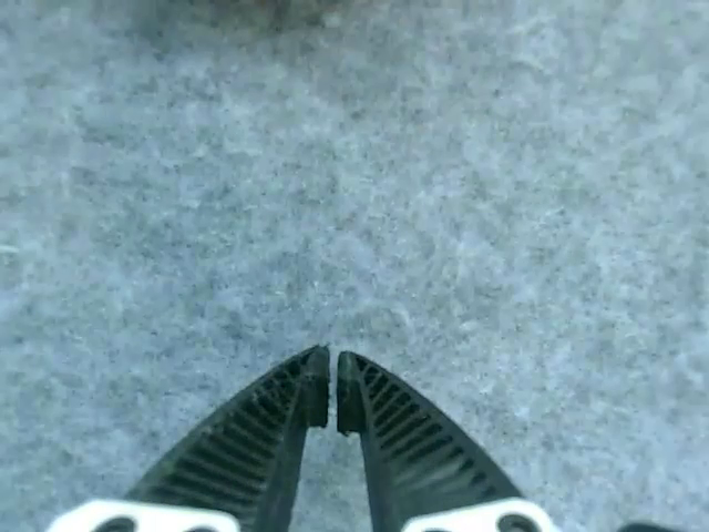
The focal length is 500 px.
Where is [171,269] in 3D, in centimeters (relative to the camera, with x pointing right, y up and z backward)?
(-5.5, -0.1, -14.1)

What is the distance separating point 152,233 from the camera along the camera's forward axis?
143 mm

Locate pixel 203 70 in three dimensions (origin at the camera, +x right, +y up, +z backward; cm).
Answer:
(-4.9, 5.9, -15.0)

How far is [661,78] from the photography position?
0.475ft

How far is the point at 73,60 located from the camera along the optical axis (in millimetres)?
152

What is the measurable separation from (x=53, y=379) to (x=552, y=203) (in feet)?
0.48

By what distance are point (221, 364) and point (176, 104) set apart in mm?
77

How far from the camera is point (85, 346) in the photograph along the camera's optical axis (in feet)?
0.45

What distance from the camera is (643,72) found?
5.72 inches

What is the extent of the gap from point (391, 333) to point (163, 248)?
2.71 inches

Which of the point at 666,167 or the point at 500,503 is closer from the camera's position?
the point at 500,503

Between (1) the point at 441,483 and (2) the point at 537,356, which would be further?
(2) the point at 537,356

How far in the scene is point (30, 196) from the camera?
0.14m

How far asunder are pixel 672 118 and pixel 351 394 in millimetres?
119

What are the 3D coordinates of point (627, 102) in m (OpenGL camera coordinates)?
(0.075, 0.047, -0.144)

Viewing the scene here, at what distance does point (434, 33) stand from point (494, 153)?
0.133ft

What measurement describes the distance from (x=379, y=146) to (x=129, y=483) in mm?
114

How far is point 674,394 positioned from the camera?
0.13m

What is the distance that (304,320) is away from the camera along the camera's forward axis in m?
0.14

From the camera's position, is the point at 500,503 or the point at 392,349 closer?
the point at 500,503

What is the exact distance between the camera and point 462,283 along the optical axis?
13.8cm
